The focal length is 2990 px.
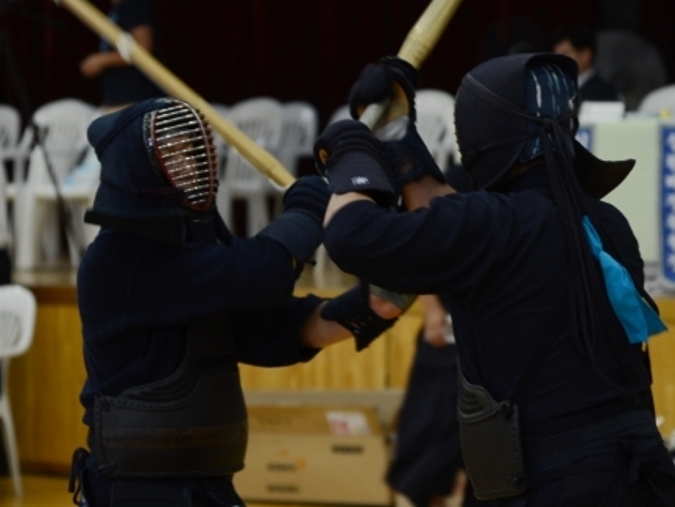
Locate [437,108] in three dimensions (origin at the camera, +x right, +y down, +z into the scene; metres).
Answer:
(0.60, -0.88, 18.03)

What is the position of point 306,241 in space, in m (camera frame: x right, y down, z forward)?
(-0.06, -0.03, 6.07)

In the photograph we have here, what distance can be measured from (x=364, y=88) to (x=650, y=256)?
7.14m

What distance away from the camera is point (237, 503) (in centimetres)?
608

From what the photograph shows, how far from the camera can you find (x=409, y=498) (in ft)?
39.6

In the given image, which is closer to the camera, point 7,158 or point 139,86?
point 139,86

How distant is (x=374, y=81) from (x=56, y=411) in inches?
397

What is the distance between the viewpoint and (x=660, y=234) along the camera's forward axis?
12902mm

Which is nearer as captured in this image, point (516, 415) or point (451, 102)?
point (516, 415)

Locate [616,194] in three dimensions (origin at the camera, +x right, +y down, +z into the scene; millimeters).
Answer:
(1231, -261, 13166)

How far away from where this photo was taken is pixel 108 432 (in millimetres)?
5932

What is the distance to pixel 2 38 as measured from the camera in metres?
19.4

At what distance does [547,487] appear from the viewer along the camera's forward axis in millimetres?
5319

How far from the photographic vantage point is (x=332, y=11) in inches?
851

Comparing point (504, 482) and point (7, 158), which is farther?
point (7, 158)

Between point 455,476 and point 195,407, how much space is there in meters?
6.09

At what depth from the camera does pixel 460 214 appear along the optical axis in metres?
5.30

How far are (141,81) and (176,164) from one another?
10.2 metres

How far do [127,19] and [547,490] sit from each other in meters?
10.7

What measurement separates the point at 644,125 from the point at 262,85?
370 inches

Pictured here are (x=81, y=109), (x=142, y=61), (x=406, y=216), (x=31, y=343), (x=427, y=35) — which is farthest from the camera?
(x=81, y=109)

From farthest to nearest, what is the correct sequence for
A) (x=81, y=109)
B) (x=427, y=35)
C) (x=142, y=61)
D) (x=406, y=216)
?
(x=81, y=109) → (x=142, y=61) → (x=427, y=35) → (x=406, y=216)

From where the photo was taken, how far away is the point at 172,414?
5.87m
